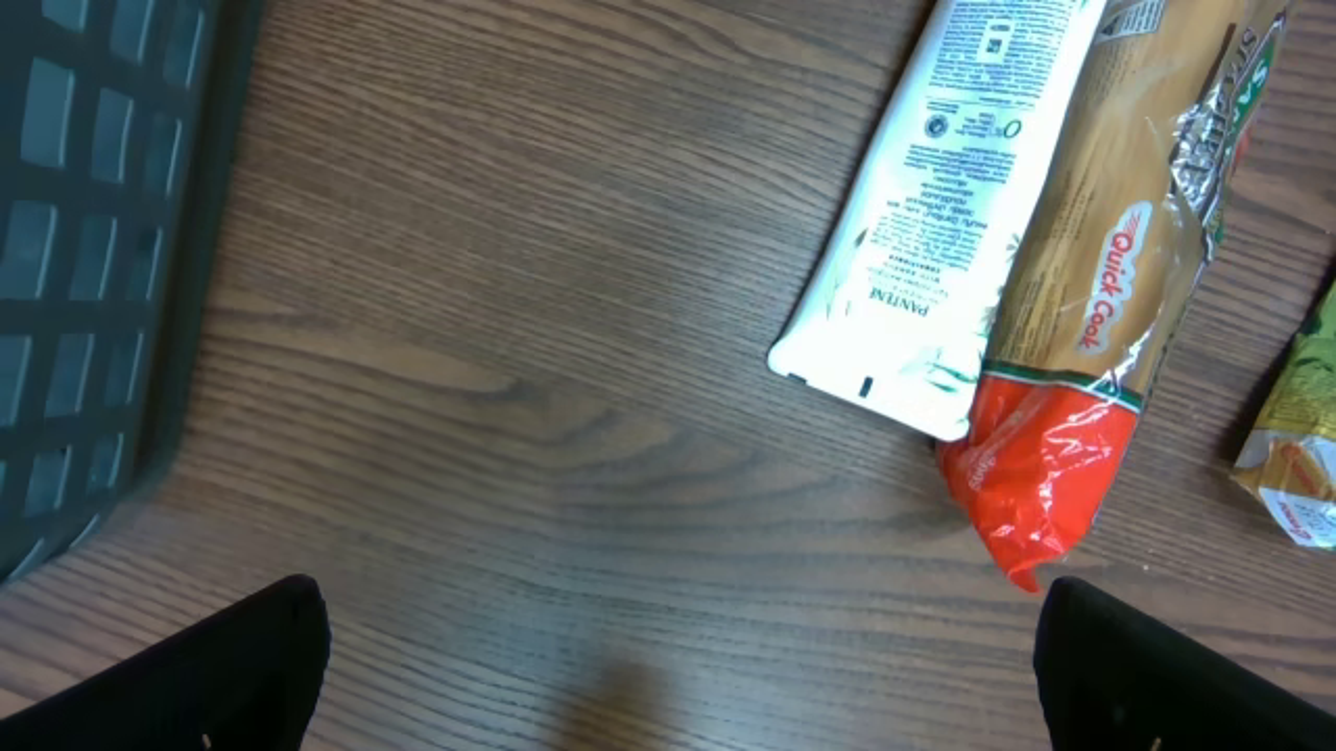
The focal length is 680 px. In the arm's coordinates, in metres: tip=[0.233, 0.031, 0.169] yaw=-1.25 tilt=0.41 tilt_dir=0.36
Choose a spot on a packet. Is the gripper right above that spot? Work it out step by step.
Packet: pixel (1124, 236)
Spot straight below the gripper: (676, 442)
Error right in the image: about 0.141 m
Error up in the image: about 0.073 m
Image right, in the arm's axes = (cos(yaw), sin(yaw)) = (cos(-1.25), sin(-1.25)) = (0.315, -0.949)
Image up, in the arm's axes = (-sin(yaw), cos(yaw)) = (0.949, 0.315)
Move = error right * image right + error up * image up = 0.141 * (0.315, -0.949) + 0.073 * (0.949, 0.315) = (0.114, -0.111) m
Target = tip + move = (0.233, 0.031) + (0.114, -0.111) = (0.347, -0.080) m
Distance to move = sqrt(0.114^2 + (-0.111)^2) = 0.159 m
Lined up (within 0.02 m)? 0.159 >= 0.02, so no
